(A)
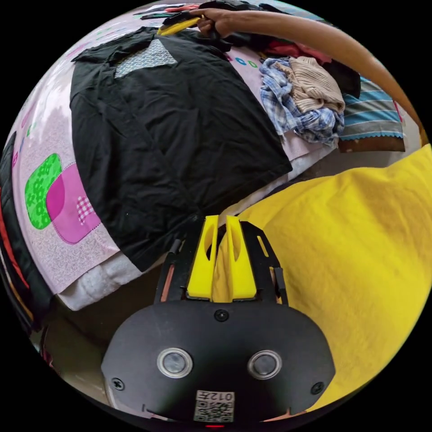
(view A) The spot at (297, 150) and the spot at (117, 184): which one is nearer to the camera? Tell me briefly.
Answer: Going with the spot at (117, 184).
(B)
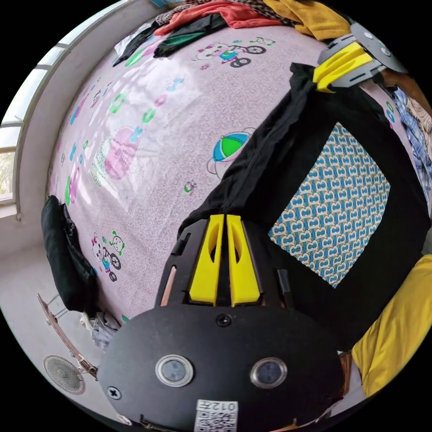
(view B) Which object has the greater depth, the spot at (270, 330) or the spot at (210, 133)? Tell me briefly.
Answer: The spot at (210, 133) sits farther back.
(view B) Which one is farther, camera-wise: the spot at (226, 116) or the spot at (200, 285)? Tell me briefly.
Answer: The spot at (226, 116) is deeper.
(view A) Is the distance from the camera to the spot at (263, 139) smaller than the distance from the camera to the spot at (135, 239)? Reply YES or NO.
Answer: NO.
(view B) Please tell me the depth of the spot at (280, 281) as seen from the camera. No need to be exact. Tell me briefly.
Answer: I'd say 7 centimeters.
